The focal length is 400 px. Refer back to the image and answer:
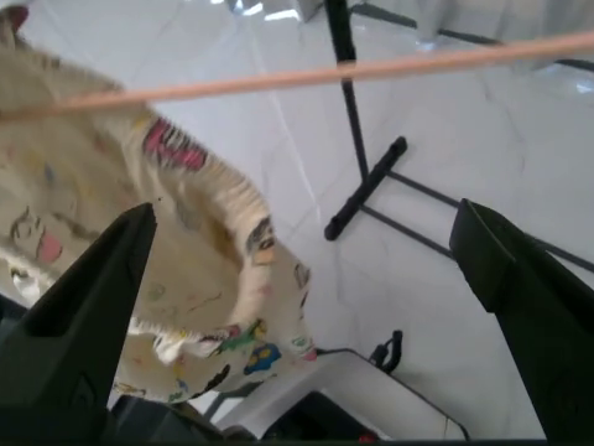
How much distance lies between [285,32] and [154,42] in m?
0.695

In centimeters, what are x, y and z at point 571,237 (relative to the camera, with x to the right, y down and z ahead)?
(69.8, 3.7, 105.8)

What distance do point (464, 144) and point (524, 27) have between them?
0.430 m

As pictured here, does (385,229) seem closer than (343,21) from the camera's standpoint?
No

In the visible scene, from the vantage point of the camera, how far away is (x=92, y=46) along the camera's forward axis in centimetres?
207.3

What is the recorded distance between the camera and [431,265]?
3.629 ft

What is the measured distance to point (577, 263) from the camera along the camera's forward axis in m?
1.019

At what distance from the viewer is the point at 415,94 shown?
1.398m

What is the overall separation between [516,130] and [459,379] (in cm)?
75.5

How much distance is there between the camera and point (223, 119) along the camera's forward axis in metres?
1.568

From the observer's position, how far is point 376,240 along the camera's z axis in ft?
3.860

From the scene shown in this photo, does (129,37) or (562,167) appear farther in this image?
(129,37)

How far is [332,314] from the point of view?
3.621ft

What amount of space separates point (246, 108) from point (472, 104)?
0.802 m

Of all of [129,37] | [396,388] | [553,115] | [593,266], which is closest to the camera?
[396,388]

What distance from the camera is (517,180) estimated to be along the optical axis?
1165mm

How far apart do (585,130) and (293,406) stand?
43.97 inches

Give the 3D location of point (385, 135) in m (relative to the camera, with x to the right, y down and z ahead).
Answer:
(0.288, -0.288, 1.347)

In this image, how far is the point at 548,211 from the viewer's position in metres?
1.102

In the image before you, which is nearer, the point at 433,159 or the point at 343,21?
the point at 343,21

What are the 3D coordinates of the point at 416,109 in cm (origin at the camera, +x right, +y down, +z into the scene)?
(39.6, -37.9, 136.9)

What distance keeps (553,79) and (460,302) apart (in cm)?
79.3

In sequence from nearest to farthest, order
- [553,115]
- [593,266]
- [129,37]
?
1. [593,266]
2. [553,115]
3. [129,37]
